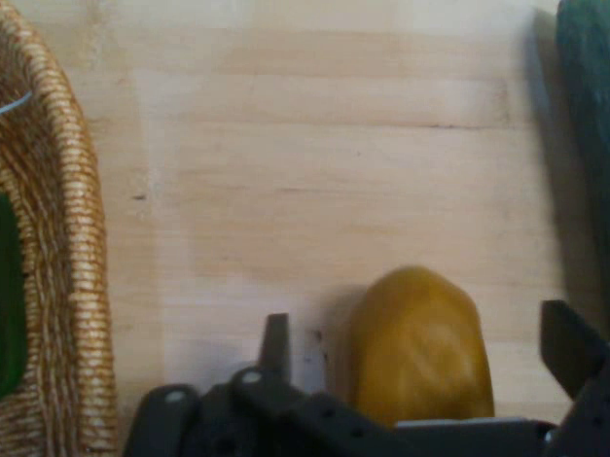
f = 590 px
1. Can you tell how far pixel (209, 357) is from the camera, in millimeters?
About 239 mm.
2. what depth is pixel (360, 152) at
Give it in millimeters.
About 265 mm.
3. How much is the distance from pixel (240, 41) to pixel (414, 148), in millimeters?
About 95 mm.
